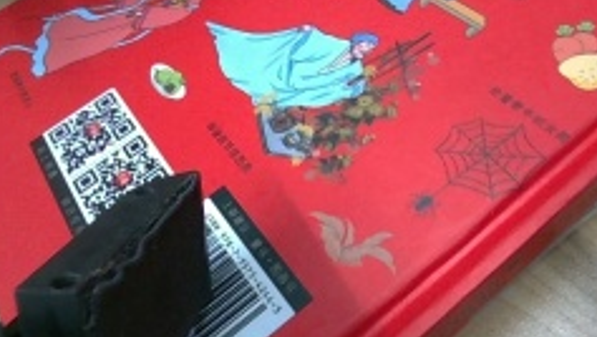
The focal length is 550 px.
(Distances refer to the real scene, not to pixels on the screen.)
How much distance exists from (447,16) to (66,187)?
89 mm

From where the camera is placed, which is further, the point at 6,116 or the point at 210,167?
the point at 6,116

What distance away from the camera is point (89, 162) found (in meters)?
0.128

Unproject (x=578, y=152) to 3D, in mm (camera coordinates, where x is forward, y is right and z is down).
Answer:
(84, 46, -3)

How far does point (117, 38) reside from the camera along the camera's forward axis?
164mm

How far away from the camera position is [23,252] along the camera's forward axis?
11.4cm

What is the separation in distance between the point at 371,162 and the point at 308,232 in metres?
0.016

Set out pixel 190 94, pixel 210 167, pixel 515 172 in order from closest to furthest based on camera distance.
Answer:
pixel 515 172 < pixel 210 167 < pixel 190 94

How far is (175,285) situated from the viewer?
3.11 inches

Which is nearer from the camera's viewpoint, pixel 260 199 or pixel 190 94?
pixel 260 199

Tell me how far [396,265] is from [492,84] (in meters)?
0.039

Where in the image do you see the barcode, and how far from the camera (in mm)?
[233,300], 91 mm

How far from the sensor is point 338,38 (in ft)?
0.401

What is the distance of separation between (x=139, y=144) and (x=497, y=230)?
8.2cm

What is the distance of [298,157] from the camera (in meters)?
0.102

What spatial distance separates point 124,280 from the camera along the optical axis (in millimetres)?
67

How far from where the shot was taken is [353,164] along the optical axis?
9.6 centimetres

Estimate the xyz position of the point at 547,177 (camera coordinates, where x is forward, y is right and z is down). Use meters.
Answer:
(0.084, 0.040, 0.001)
